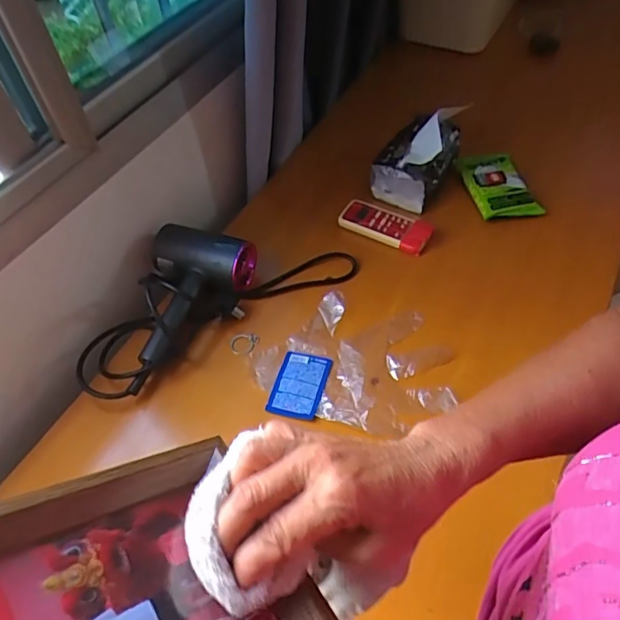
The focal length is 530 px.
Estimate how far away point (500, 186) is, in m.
0.792
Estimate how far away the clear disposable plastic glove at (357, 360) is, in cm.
66.2
